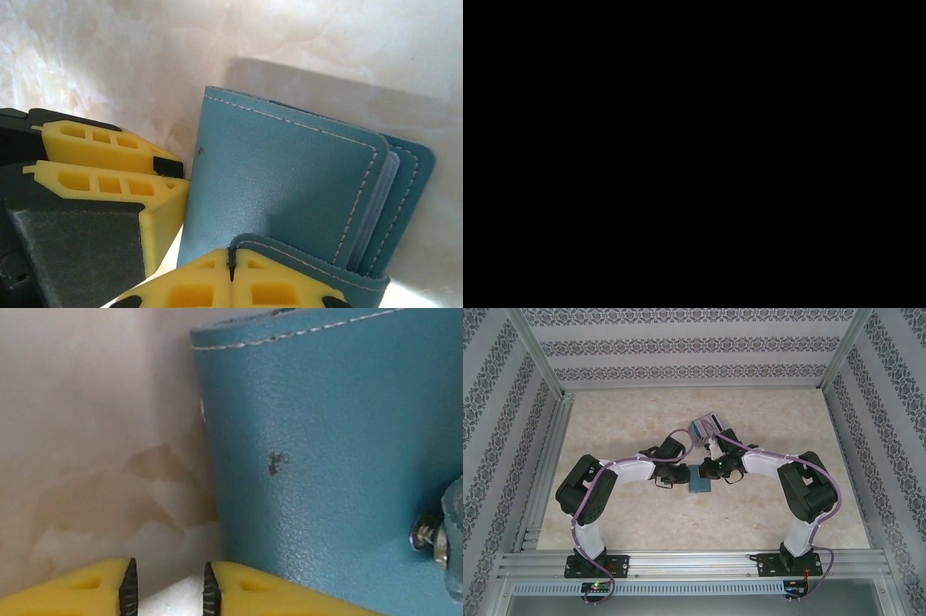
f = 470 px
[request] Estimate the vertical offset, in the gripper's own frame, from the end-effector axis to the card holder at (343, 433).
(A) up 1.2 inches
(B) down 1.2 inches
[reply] A
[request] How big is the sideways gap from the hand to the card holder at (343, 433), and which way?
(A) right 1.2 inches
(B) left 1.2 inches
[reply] A
